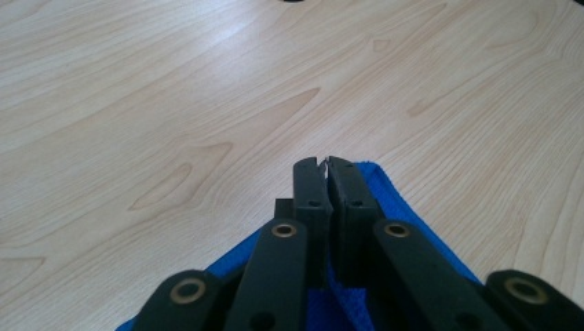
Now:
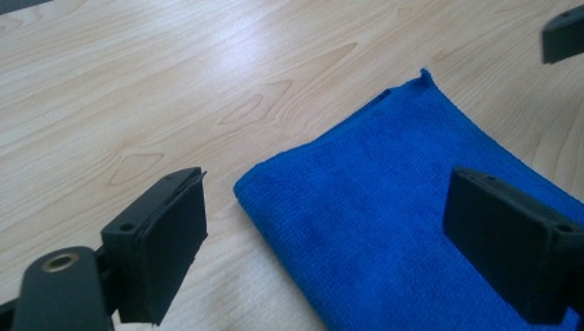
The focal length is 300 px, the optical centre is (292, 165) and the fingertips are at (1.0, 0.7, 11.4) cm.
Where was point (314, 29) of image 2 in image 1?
[270, 68]
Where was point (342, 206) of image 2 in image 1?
out of view
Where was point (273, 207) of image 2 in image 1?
out of view
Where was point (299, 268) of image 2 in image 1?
out of view
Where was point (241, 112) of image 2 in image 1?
[161, 191]
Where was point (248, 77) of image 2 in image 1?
[177, 138]
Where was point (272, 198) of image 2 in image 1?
out of view
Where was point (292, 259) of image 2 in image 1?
out of view
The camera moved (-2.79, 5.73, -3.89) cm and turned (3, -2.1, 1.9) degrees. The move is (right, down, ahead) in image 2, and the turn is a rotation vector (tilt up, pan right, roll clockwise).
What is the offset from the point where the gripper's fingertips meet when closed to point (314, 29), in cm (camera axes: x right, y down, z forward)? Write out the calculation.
Same point in image 1: (270, 68)
Lens distortion: small
With the camera's turn undone = (270, 68) rotated by (-3, 2.1, -1.9) degrees = (278, 86)
Shift in y = 86 - 29 = 57 px
Pixels from centre = 86 - 165 = -79 px
Depth = (focal length * move down - pixels from centre * move ahead) / shift = (300 * 5.73 - (-79) * (-3.89)) / 57 = (1719 - 307.31) / 57 = 1411.69 / 57 = 24.8 cm
Right of the camera = (x - centre x) * depth / focal length = (314 - 292) * 24.8 / 300 = 1.8 cm
Down from the camera = (y - centre y) * depth / focal length = (29 - 165) * 24.8 / 300 = -11.2 cm
From the fingertips = (right, down, depth) - fingertips = (1.8, -11.2, 24.8) - (1.0, 0.7, 11.4) = (0.8, -11.9, 13.4) cm
Would closing now pinch that exact spot? no
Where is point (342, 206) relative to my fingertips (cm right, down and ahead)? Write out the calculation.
Same point in image 1: out of view, so can't triangulate
Depth ≈ 15.4 cm
Right of the camera = (x - centre x) * depth / focal length = (342 - 292) * 15.4 / 300 = 2.6 cm
Down from the camera = (y - centre y) * depth / focal length = (206 - 165) * 15.4 / 300 = 2.1 cm
From the fingertips = (right, down, depth) - fingertips = (2.6, 2.1, 15.4) - (1.0, 0.7, 11.4) = (1.6, 1.4, 4.0) cm
Would closing now pinch that exact spot? no
